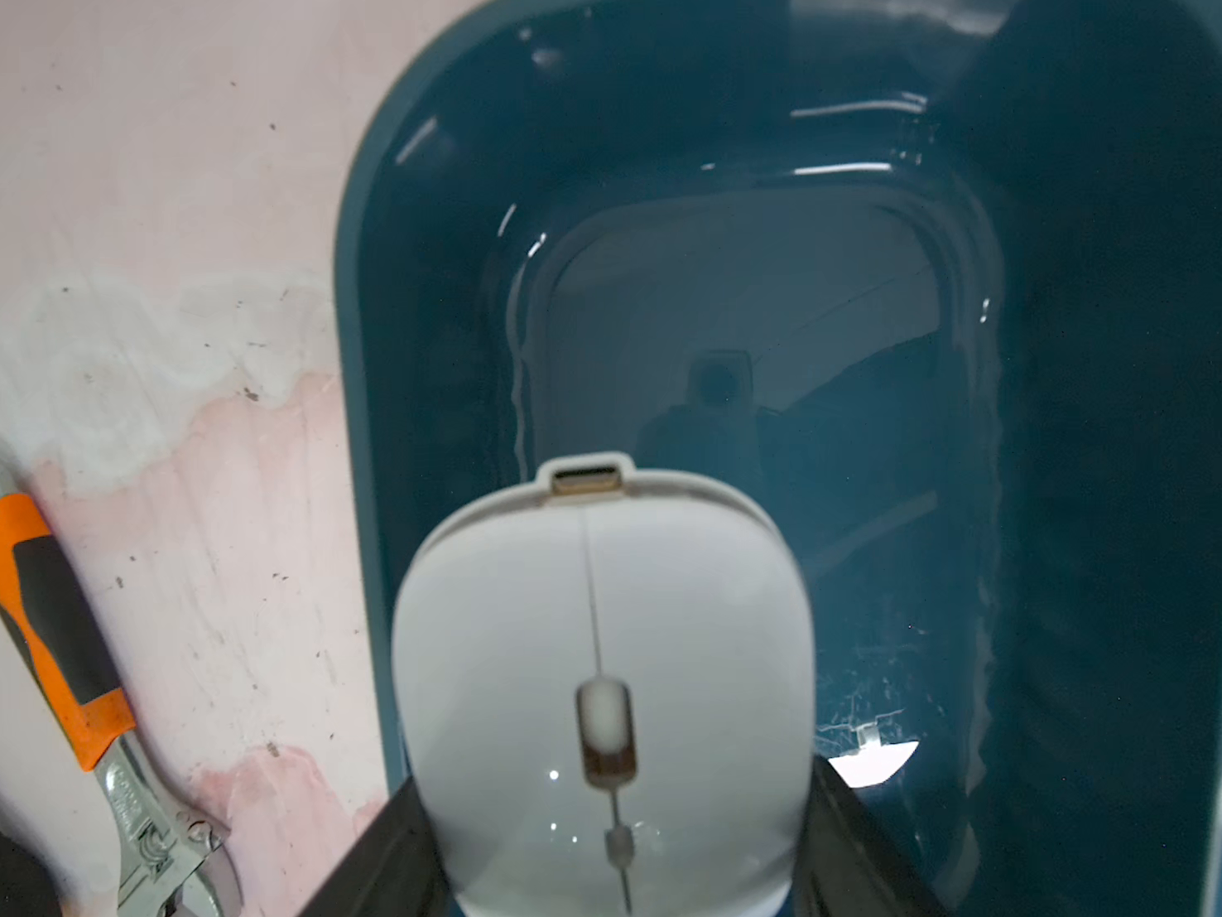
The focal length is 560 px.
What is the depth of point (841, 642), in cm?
17.1
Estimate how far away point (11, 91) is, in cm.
19.6
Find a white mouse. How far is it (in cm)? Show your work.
Pixel: (605, 616)
Opposite edges: (405, 737), (814, 684)
Apparent size = sqrt((814 - 405)**2 + (737 - 684)**2) = 412 px
Physical size ~ 5.4 cm
Distance = focal length * physical size / apparent size = 560 * 5.4 / 412 = 7.3 cm
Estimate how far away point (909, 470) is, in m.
0.160
